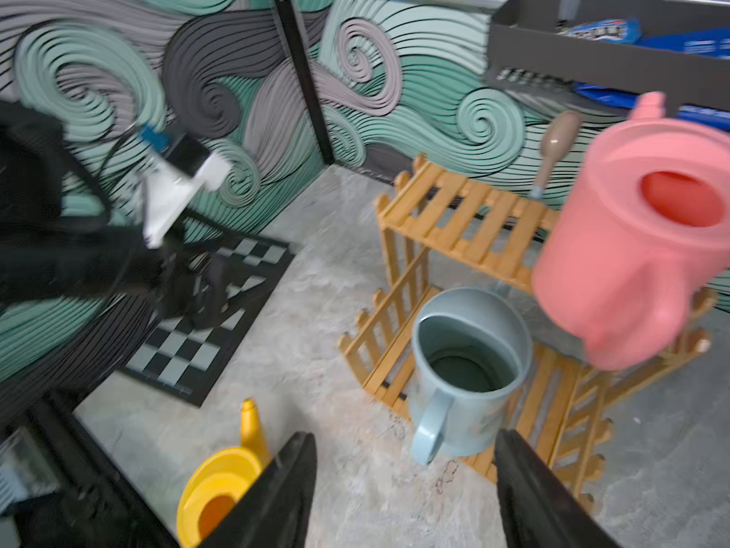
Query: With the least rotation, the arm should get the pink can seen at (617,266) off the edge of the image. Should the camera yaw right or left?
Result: Left.
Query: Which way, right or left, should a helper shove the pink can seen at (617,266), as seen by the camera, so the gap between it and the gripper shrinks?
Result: Left.
